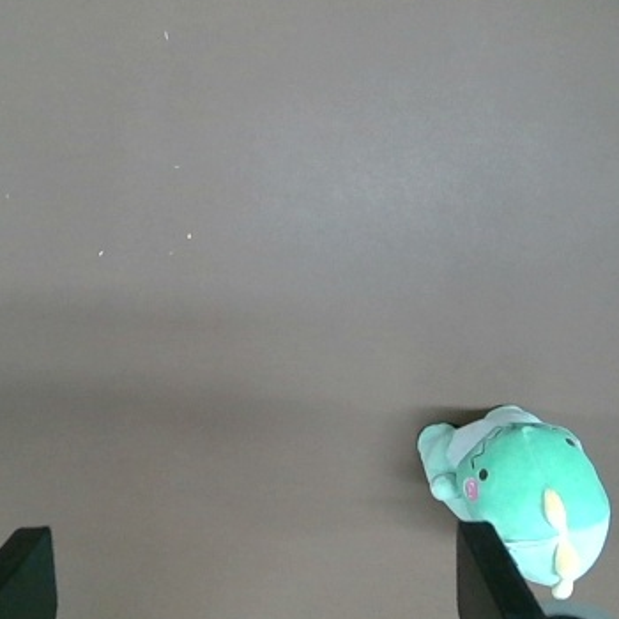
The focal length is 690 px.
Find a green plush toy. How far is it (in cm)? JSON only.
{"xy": [515, 471], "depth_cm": 47.5}
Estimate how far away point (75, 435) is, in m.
0.637
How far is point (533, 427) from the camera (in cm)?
49.7
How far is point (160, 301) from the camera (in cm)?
62.8
